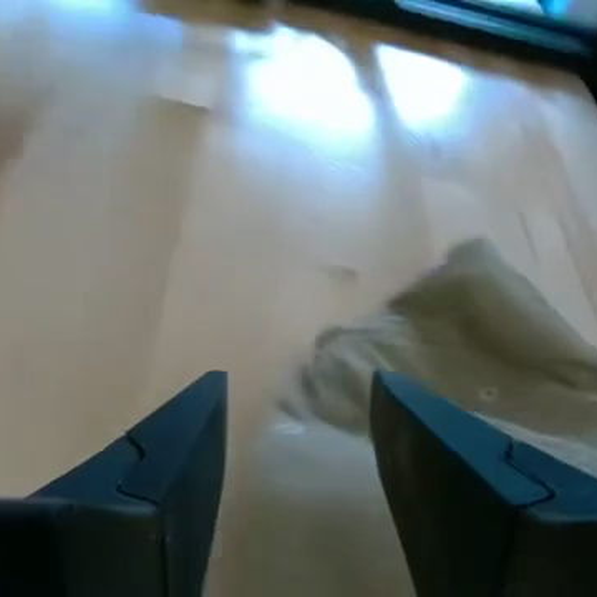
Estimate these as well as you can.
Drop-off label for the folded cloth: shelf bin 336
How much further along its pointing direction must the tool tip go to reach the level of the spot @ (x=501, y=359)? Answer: 4.8 in
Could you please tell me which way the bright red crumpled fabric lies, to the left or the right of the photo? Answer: Right, but it's olive-tan, not bright red.
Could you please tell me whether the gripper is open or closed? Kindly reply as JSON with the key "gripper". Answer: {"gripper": "open"}
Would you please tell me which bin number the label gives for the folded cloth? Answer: The label gives bin number 336.
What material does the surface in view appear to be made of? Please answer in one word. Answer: Wood
